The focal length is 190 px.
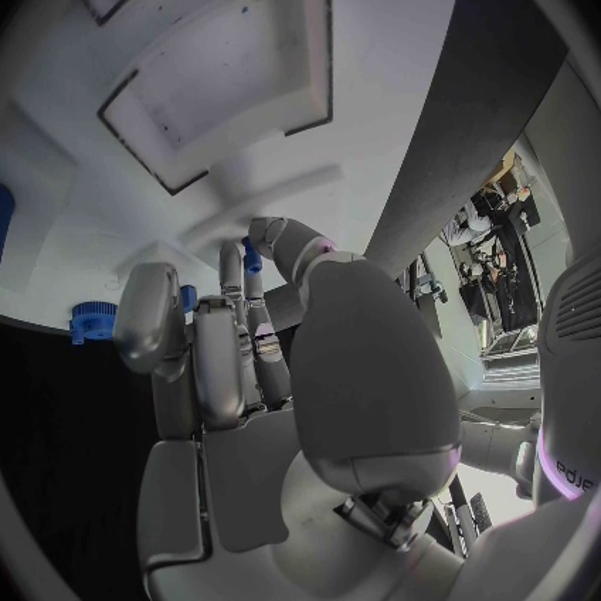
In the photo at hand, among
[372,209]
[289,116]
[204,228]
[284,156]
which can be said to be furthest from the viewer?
[372,209]

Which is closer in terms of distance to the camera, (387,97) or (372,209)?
(387,97)

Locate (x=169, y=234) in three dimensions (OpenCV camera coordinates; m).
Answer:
(-0.085, -0.034, 0.104)

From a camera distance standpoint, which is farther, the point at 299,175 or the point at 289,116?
the point at 299,175

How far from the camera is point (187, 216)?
0.099 metres

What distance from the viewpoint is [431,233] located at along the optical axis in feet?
0.933

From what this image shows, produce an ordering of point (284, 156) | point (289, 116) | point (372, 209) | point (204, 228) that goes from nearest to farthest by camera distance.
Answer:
point (289, 116)
point (284, 156)
point (204, 228)
point (372, 209)

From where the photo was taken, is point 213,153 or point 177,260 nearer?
point 213,153

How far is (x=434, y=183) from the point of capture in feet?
0.505

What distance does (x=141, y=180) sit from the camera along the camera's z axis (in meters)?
0.065

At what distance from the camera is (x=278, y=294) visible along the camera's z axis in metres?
0.311

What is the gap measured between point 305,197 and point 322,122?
0.184 feet

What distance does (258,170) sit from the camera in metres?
0.092

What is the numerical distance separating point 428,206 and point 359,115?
0.587 ft

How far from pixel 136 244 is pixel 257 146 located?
0.308 feet

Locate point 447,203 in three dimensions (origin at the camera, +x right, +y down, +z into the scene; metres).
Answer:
(0.198, -0.104, 0.200)

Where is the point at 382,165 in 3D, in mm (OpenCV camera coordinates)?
(57, -75, 113)

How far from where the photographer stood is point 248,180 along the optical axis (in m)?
0.095

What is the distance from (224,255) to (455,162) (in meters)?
0.215

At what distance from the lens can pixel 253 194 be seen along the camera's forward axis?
0.344 feet

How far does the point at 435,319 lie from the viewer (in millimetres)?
1392

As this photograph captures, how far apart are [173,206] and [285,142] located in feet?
0.220

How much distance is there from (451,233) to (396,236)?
2493 mm
